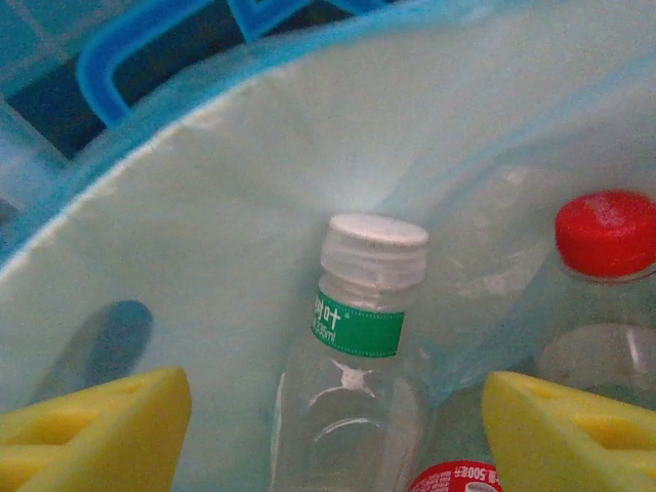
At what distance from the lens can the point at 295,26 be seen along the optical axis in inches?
10.73

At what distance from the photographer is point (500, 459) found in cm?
8.3

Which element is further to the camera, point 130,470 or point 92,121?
point 92,121

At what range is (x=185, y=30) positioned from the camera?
23.4 cm

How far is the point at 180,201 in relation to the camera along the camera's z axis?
123mm

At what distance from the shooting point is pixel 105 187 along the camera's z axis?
11.3 cm

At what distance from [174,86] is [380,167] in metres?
0.18

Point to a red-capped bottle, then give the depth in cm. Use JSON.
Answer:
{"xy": [607, 234], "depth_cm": 11.7}

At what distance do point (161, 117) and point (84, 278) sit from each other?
2.06 inches

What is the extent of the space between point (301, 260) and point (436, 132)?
0.06 metres

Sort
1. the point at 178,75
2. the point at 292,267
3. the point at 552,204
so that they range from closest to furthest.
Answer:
the point at 552,204, the point at 292,267, the point at 178,75

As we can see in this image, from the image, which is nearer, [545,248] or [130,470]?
[130,470]

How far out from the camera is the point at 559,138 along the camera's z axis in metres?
0.11

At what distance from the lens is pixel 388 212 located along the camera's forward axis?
14.1 cm

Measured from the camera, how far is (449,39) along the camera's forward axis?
10.8 cm

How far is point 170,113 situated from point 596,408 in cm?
12.5

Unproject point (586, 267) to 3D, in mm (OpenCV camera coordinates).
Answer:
(82, 7, 125)

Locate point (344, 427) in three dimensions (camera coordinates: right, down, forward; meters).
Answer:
(0.007, 0.073, 0.159)
